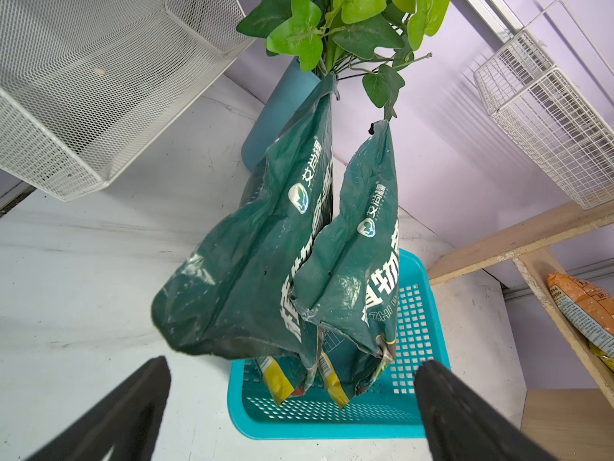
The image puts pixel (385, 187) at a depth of two hundred fifty-four millimetres.
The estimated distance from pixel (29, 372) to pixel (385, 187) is three hundred eighty-five millimetres.
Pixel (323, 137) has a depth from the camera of two hundred six millimetres.
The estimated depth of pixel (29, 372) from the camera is two hundred forty millimetres.
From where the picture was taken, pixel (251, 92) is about six hundred thirteen millimetres away.
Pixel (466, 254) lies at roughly six hundred twenty-nine millimetres from the camera.
